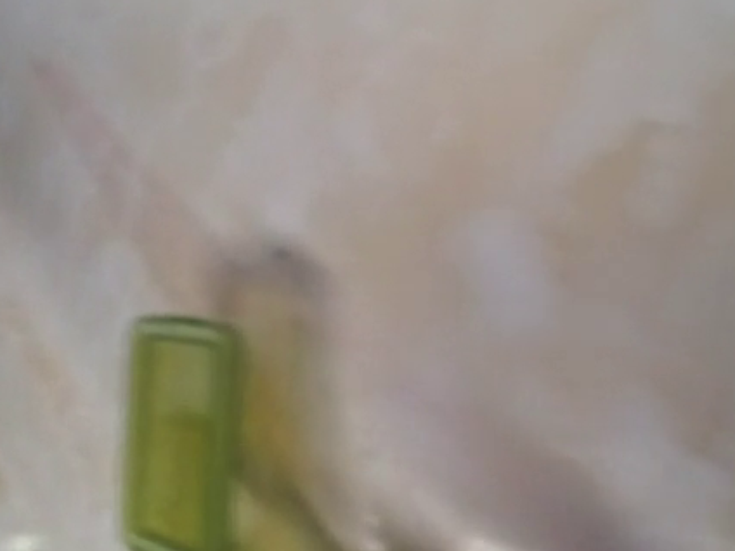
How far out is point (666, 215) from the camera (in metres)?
0.098

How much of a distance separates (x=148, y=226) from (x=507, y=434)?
0.303ft

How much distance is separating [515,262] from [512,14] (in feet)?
0.106

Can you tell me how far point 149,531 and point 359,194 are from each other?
67mm

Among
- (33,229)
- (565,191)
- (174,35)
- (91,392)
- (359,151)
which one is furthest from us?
(33,229)

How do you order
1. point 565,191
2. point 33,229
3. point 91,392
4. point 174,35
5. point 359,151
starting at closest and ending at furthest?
1. point 565,191
2. point 359,151
3. point 174,35
4. point 91,392
5. point 33,229

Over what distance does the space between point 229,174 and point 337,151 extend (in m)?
0.028

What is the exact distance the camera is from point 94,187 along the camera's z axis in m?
0.191

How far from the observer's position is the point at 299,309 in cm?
14.3

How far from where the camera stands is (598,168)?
0.341ft

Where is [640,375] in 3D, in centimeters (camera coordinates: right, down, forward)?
(3.2, 1.2, 10.0)

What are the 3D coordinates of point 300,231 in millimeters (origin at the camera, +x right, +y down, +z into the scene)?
(-11, -7, 142)

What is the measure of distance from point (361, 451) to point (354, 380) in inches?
0.43

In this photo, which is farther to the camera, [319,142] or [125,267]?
[125,267]

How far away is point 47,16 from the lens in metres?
0.210

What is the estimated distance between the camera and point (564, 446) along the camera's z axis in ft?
0.354

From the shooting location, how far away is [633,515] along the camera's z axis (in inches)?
3.97

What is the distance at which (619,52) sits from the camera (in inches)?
3.99

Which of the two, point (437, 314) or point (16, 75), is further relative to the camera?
point (16, 75)

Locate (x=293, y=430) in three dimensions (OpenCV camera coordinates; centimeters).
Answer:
(-1.2, 2.5, 14.4)

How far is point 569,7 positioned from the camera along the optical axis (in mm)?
106

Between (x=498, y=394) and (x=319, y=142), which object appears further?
(x=319, y=142)

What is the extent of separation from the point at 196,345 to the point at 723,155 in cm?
8.4
